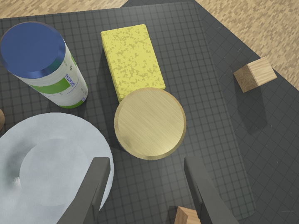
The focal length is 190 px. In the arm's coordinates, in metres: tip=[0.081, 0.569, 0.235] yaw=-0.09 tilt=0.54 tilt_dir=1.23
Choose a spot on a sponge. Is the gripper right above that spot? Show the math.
Sponge: at (131, 60)
Spot straight below the gripper: (129, 153)
Gap right in the picture ~ -0.001 m
Gap up in the picture ~ 0.132 m
Picture right, in the arm's axes = (cos(yaw), sin(yaw)) = (cos(-0.09), sin(-0.09)) = (0.996, -0.090)
Picture up, in the arm's axes = (-sin(yaw), cos(yaw)) = (0.090, 0.996)
Move = gap right * picture right + gap up * picture up = -0.001 * (0.996, -0.090) + 0.132 * (0.090, 0.996) = (0.011, 0.132) m
Target = tip + move = (0.081, 0.569) + (0.011, 0.132) = (0.092, 0.701) m
Length of the move = sqrt(0.011**2 + 0.132**2) = 0.132 m
Lined up (within 0.02 m)? 0.132 >= 0.02, so no
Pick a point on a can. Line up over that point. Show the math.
Can: at (149, 123)
Spot straight below the gripper: (129, 153)
Gap right in the picture ~ 0.013 m
Gap up in the picture ~ 0.032 m
Picture right, in the arm's axes = (cos(yaw), sin(yaw)) = (cos(-0.09), sin(-0.09)) = (0.996, -0.090)
Picture up, in the arm's axes = (-sin(yaw), cos(yaw)) = (0.090, 0.996)
Move = gap right * picture right + gap up * picture up = 0.013 * (0.996, -0.090) + 0.032 * (0.090, 0.996) = (0.016, 0.031) m
Target = tip + move = (0.081, 0.569) + (0.016, 0.031) = (0.097, 0.600) m
Length of the move = sqrt(0.016**2 + 0.031**2) = 0.035 m
Lined up before the move (within 0.02 m)? 0.035 >= 0.02, so no
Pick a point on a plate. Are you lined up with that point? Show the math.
Plate: at (47, 166)
Spot straight below the gripper: (129, 153)
Gap right in the picture ~ -0.113 m
Gap up in the picture ~ -0.015 m
Picture right, in the arm's axes = (cos(yaw), sin(yaw)) = (cos(-0.09), sin(-0.09)) = (0.996, -0.090)
Picture up, in the arm's axes = (-sin(yaw), cos(yaw)) = (0.090, 0.996)
Move = gap right * picture right + gap up * picture up = -0.113 * (0.996, -0.090) + (-0.015) * (0.090, 0.996) = (-0.114, -0.005) m
Target = tip + move = (0.081, 0.569) + (-0.114, -0.005) = (-0.033, 0.564) m
Length of the move = sqrt((-0.114)**2 + (-0.005)**2) = 0.114 m
Lined up (within 0.02 m)? 0.114 >= 0.02, so no
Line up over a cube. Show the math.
Cube: at (254, 74)
Spot straight below the gripper: (129, 153)
Gap right in the picture ~ 0.194 m
Gap up in the picture ~ 0.122 m
Picture right, in the arm's axes = (cos(yaw), sin(yaw)) = (cos(-0.09), sin(-0.09)) = (0.996, -0.090)
Picture up, in the arm's axes = (-sin(yaw), cos(yaw)) = (0.090, 0.996)
Move = gap right * picture right + gap up * picture up = 0.194 * (0.996, -0.090) + 0.122 * (0.090, 0.996) = (0.204, 0.104) m
Target = tip + move = (0.081, 0.569) + (0.204, 0.104) = (0.285, 0.673) m
Length of the move = sqrt(0.204**2 + 0.104**2) = 0.229 m
Lined up before the move (within 0.02 m)? 0.229 >= 0.02, so no
